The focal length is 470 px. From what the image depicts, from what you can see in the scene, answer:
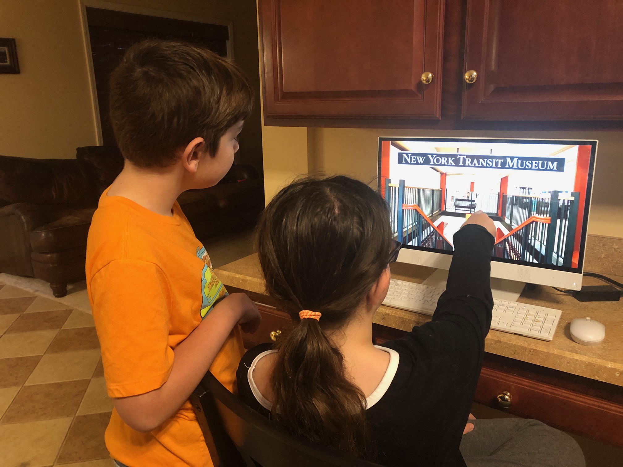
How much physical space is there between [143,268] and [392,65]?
80 centimetres

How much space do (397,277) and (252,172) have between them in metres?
4.01

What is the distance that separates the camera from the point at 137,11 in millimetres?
4938

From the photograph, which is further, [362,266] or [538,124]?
[538,124]

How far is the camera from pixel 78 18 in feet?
14.8

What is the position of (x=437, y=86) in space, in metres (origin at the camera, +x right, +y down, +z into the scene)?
(0.30, -0.35, 1.11)

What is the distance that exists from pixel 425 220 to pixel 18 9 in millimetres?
4408

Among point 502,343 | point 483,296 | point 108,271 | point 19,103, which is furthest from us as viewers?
point 19,103

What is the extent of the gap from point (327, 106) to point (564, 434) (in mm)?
992

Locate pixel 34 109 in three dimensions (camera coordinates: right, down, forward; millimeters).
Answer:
(-2540, -1136, 4262)

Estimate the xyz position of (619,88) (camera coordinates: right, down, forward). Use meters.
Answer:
(0.61, -0.29, 0.93)

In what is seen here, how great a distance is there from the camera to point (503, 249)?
1.24 meters

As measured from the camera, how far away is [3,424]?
207 centimetres

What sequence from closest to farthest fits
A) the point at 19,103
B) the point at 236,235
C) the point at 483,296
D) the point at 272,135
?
the point at 483,296 < the point at 272,135 < the point at 19,103 < the point at 236,235

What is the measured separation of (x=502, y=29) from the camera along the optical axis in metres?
1.01

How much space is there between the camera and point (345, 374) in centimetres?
68

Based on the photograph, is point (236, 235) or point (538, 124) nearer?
point (538, 124)

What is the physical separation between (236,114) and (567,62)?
27.3 inches

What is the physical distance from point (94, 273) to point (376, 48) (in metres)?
0.86

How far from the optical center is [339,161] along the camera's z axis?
1.72 meters

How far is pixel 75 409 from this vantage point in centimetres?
218

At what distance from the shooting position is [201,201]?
4312 mm

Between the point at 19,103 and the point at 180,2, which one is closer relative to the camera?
the point at 19,103
